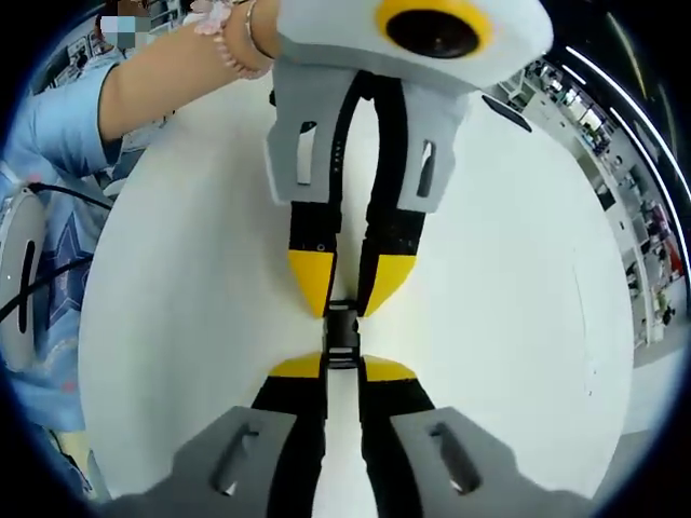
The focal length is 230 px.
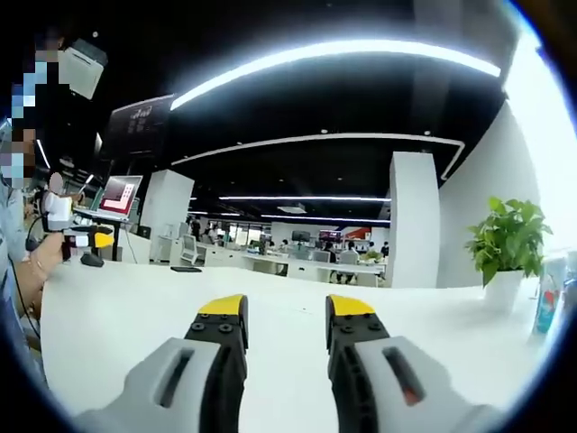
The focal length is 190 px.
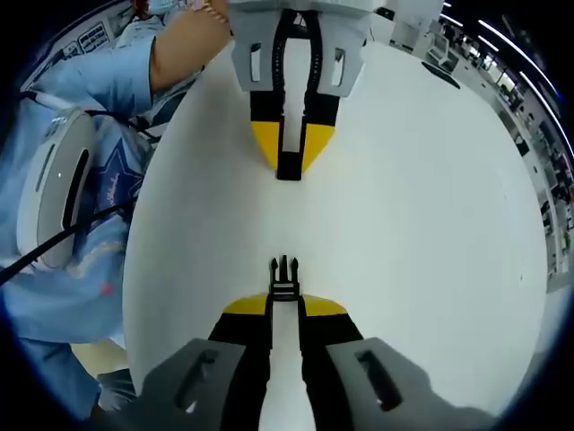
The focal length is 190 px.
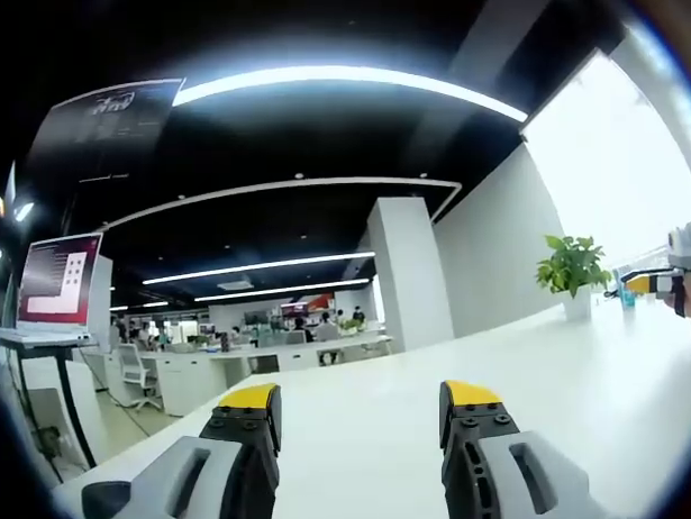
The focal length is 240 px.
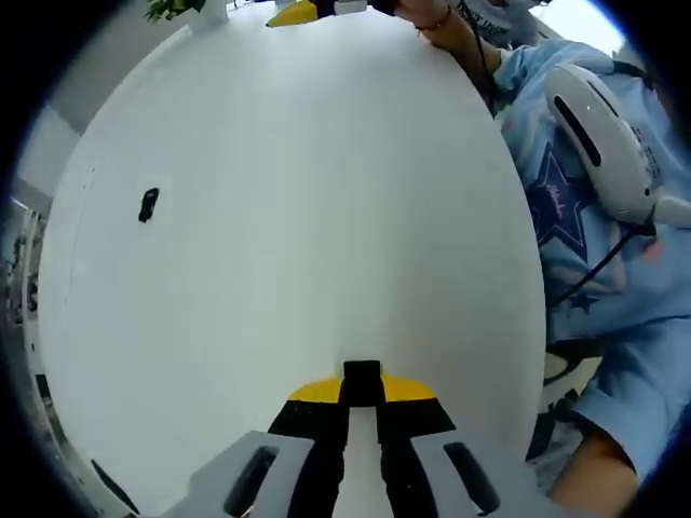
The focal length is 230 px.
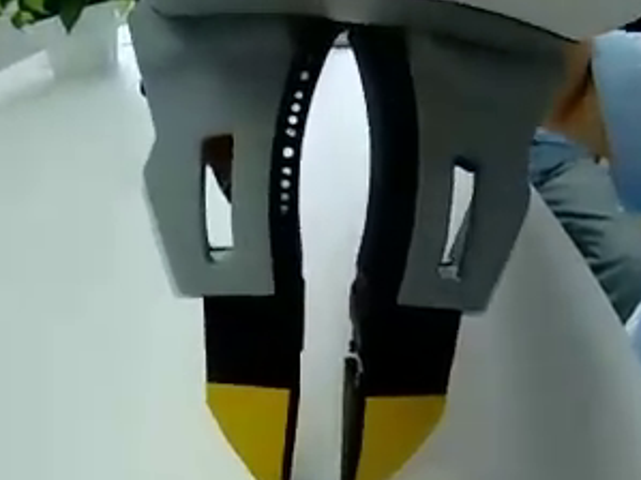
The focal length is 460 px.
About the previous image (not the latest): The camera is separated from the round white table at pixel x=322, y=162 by 147 mm.
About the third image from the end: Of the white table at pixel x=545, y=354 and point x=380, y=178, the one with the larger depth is point x=380, y=178.
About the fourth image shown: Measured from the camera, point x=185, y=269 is 4049 mm away.
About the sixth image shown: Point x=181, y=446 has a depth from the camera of 140 mm.
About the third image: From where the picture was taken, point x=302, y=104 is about 195 mm away.
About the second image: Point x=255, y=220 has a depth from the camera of 4327 mm.
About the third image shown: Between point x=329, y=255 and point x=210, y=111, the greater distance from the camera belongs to point x=210, y=111.
